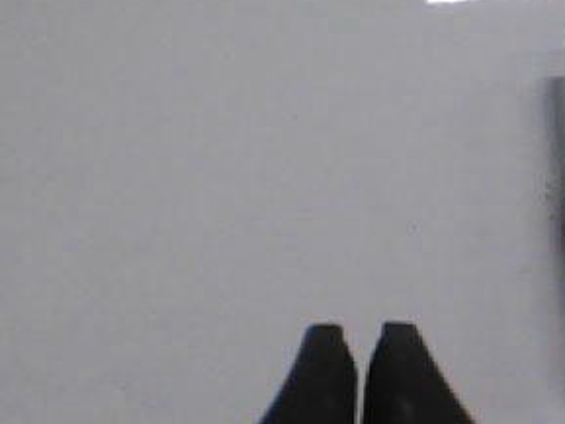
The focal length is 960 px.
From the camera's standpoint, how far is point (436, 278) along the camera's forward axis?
35.3cm

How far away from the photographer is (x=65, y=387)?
0.354 metres

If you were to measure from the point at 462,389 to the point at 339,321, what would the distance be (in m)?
0.049

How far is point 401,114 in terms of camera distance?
0.373m

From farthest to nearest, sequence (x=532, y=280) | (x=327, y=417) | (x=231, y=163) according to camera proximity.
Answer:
(x=231, y=163)
(x=532, y=280)
(x=327, y=417)

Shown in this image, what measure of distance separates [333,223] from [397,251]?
0.086 feet

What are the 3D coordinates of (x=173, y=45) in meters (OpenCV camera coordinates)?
(-0.044, -0.067, 0.391)

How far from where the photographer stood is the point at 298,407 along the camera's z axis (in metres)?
0.095

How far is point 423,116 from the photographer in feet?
1.221

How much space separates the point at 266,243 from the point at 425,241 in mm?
59

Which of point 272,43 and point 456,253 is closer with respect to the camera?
point 456,253

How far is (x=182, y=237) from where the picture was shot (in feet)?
1.203

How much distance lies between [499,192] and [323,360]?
26.6 cm

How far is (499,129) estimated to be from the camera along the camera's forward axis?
1.206ft

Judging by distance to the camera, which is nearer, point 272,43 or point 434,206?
point 434,206

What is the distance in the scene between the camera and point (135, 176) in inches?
14.79

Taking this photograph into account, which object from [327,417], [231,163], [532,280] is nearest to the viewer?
[327,417]

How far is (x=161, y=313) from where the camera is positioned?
0.359 m

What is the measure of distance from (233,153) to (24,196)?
0.080 meters

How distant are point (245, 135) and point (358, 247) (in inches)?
2.48

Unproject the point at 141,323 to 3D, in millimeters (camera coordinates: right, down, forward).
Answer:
(-50, 39, 358)

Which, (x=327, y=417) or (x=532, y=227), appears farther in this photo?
(x=532, y=227)

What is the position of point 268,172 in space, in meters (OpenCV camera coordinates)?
(-0.005, -0.015, 0.371)
